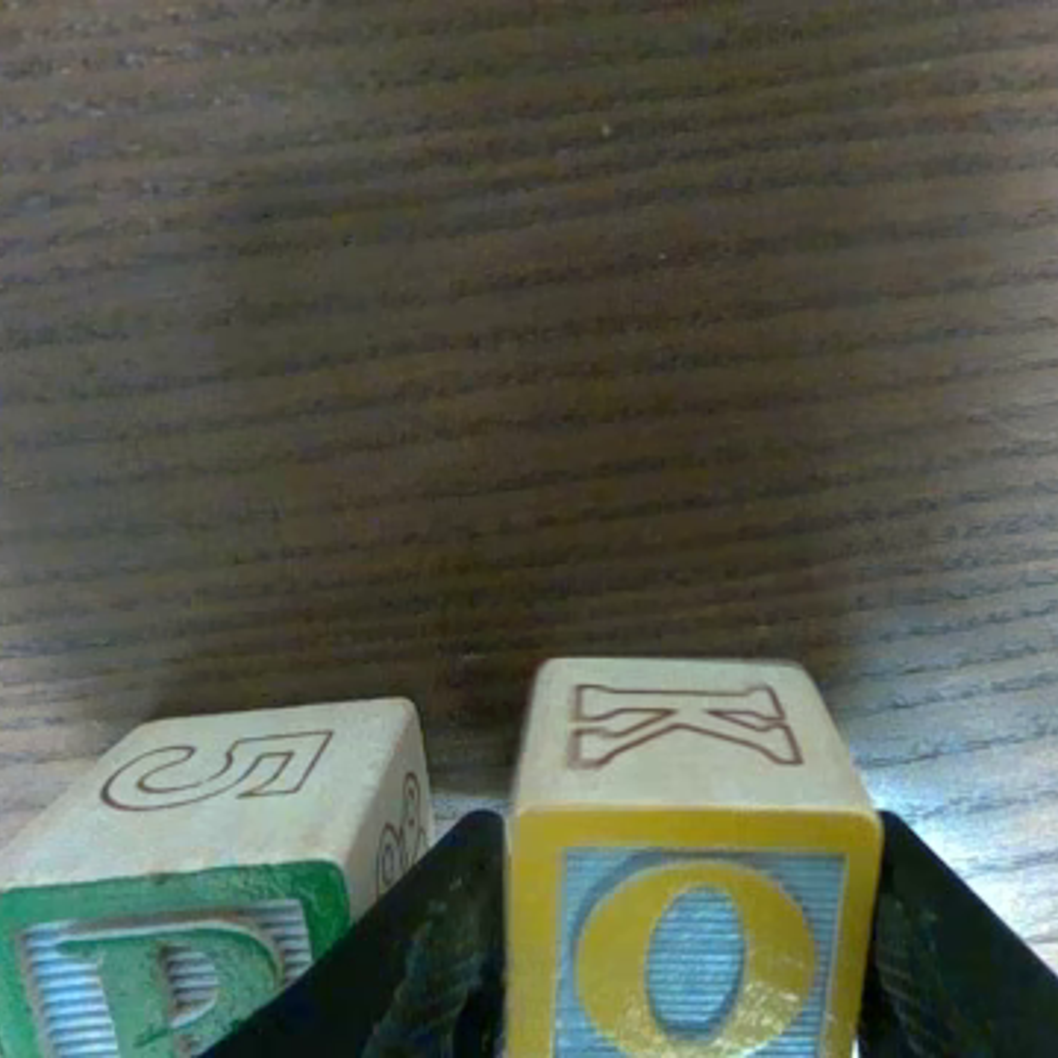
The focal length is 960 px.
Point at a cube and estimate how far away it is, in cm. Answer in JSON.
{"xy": [697, 833], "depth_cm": 7.3}
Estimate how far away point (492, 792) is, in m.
0.11
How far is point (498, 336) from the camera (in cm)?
9.4
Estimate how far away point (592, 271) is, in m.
0.09
